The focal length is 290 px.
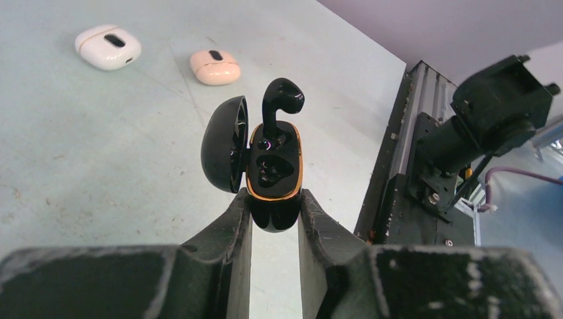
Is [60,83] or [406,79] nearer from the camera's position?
[60,83]

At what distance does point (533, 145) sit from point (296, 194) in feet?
2.419

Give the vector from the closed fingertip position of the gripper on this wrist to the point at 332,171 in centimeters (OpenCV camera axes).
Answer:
(5.8, -0.5, 17.7)

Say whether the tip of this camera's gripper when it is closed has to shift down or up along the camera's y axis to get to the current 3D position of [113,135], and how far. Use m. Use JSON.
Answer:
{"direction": "up", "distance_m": 0.038}

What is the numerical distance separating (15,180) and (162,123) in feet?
0.372

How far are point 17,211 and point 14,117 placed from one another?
0.080m

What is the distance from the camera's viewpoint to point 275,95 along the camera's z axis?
0.125 m

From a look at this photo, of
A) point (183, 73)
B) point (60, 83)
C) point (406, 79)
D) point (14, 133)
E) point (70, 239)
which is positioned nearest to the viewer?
point (70, 239)

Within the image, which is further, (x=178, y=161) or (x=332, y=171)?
(x=332, y=171)

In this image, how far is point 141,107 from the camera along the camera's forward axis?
27.0cm

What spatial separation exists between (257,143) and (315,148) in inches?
8.57

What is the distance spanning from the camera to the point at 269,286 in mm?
225

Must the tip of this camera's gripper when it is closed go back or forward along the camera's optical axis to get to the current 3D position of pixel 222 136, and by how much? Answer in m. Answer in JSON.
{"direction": "back", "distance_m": 0.044}

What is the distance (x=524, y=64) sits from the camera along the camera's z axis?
1.000 feet

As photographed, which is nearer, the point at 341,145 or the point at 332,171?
the point at 332,171

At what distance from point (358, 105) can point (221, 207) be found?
0.897 ft

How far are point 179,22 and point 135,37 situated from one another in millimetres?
69

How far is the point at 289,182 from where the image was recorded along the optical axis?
0.110m

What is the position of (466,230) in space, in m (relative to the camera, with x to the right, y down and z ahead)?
(0.228, 0.087, 0.353)

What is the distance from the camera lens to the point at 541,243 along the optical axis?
0.409 meters

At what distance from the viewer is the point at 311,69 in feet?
1.404

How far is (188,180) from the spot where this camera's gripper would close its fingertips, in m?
0.127

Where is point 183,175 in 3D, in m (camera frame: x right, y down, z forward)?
(-0.087, 0.013, 0.249)

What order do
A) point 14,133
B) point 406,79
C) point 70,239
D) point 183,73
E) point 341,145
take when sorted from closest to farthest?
point 70,239 → point 14,133 → point 183,73 → point 341,145 → point 406,79

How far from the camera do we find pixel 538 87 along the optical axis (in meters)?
0.278

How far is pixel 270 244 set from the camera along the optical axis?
24.6 cm

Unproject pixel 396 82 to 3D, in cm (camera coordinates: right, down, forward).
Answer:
(20.8, -14.3, 52.4)
